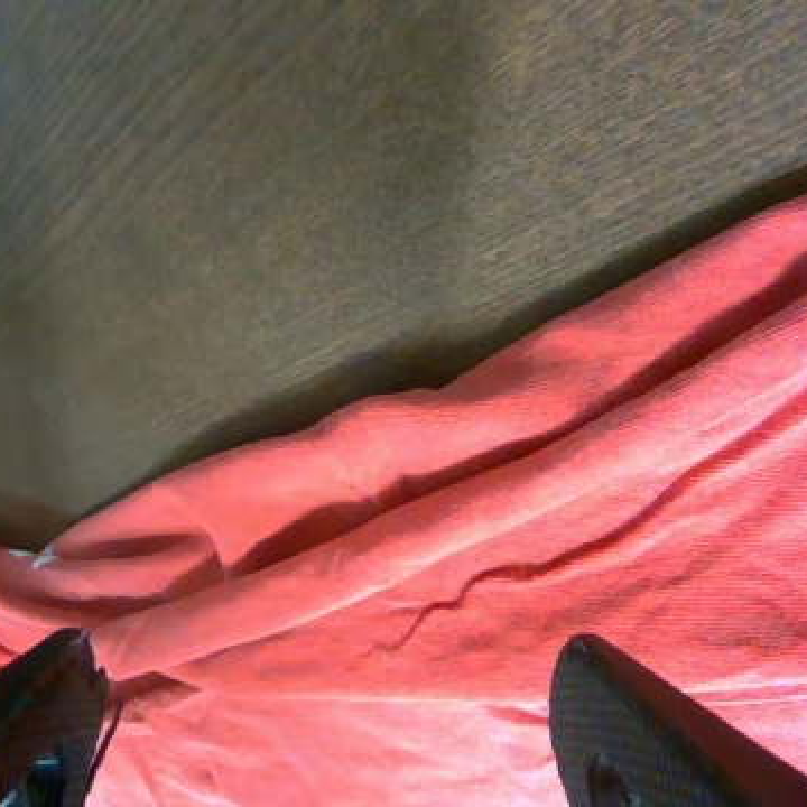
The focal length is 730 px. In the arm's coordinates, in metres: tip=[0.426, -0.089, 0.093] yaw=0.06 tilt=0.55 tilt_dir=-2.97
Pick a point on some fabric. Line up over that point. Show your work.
Fabric: pixel (722, 480)
Spot straight below the gripper: (531, 405)
Offset right in the image ≈ 0.041 m
Offset up in the image ≈ -0.009 m
Image right, in the arm's axes = (cos(yaw), sin(yaw)) = (cos(0.06), sin(0.06)) = (0.998, 0.060)
Image up, in the arm's axes = (-sin(yaw), cos(yaw)) = (-0.060, 0.998)
Move = offset right * image right + offset up * image up = 0.041 * (0.998, 0.060) + (-0.009) * (-0.060, 0.998) = (0.041, -0.007) m
Target = tip + move = (0.426, -0.089) + (0.041, -0.007) = (0.467, -0.096) m
Length of the move = sqrt(0.041^2 + (-0.007)^2) = 0.042 m
Lined up already (within 0.02 m)? 0.042 >= 0.02, so no
